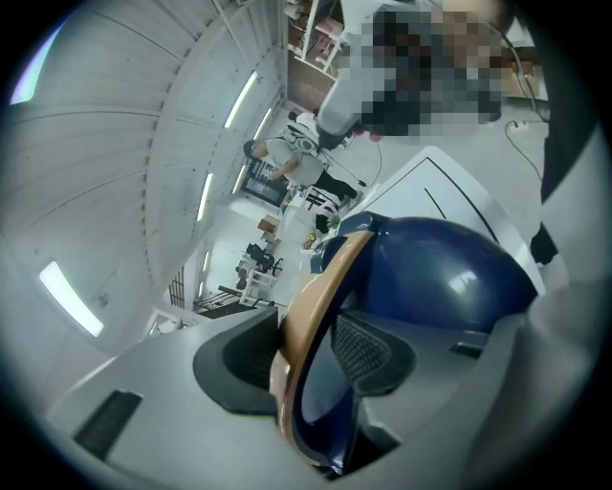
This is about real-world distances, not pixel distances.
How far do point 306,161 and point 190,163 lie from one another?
2448 mm

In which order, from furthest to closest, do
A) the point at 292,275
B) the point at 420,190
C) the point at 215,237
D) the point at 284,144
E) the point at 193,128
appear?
the point at 215,237 → the point at 292,275 → the point at 193,128 → the point at 284,144 → the point at 420,190

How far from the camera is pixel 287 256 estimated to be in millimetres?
3816

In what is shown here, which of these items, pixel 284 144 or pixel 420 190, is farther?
pixel 284 144

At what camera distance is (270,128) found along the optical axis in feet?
14.060

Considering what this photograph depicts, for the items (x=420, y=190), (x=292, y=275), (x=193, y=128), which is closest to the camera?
(x=420, y=190)

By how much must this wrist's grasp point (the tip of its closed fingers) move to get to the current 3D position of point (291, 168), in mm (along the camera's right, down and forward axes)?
(-151, -832, 1363)

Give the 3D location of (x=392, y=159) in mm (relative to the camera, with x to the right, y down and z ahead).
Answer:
(1210, -1112, 1645)

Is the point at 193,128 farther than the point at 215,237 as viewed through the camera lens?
No

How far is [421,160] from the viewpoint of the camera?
14.75 inches

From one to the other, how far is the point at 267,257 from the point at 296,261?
91.8 centimetres

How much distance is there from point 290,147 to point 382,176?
1.258 metres

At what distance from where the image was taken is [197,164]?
96.64 inches

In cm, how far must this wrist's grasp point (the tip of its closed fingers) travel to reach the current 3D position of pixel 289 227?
147.3

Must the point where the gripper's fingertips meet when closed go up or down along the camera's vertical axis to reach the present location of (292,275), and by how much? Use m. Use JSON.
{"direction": "down", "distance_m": 0.722}

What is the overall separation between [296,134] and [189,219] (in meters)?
3.533

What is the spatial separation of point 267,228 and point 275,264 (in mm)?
1587

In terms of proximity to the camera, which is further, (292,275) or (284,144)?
(292,275)

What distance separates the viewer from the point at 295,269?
3.123m

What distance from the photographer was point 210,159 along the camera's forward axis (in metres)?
2.903

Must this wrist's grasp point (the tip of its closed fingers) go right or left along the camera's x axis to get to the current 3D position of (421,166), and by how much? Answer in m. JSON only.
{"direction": "right", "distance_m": 0.383}

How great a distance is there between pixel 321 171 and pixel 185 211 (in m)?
3.298

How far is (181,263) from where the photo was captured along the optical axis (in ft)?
10.246

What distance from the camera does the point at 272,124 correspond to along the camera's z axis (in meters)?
4.260

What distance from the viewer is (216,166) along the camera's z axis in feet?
11.144

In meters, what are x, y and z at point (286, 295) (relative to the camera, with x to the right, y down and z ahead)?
(-0.387, 1.187, 2.977)

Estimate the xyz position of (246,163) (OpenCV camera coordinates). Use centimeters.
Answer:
(-203.3, -270.4, 450.3)
